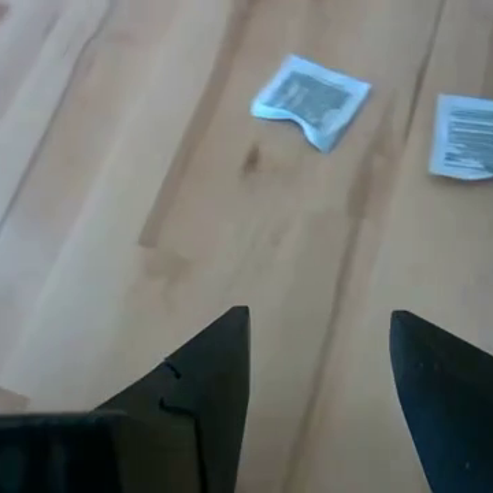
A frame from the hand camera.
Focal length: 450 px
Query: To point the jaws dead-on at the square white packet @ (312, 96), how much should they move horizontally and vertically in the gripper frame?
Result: 0.6 centimeters to the right, then 5.1 centimeters up
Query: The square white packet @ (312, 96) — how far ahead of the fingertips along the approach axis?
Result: 18.8 centimeters
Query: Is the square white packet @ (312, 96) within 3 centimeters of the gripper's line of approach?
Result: no
